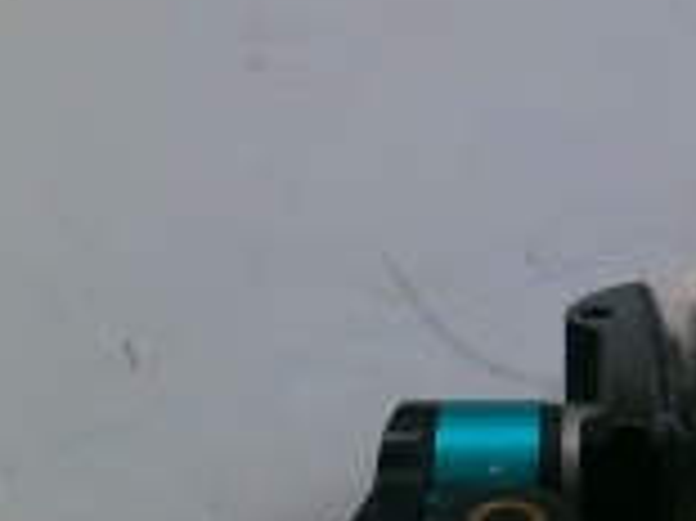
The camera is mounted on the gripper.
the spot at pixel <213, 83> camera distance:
20.1 centimeters
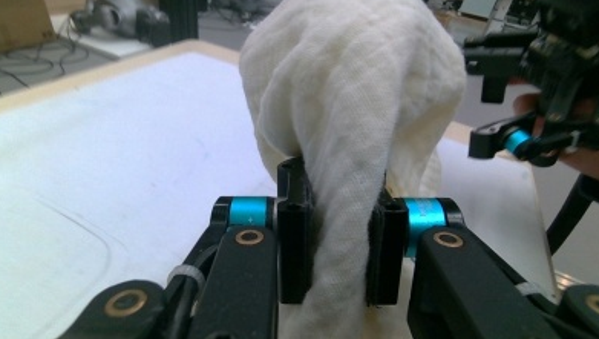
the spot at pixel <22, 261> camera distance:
20.5 centimeters
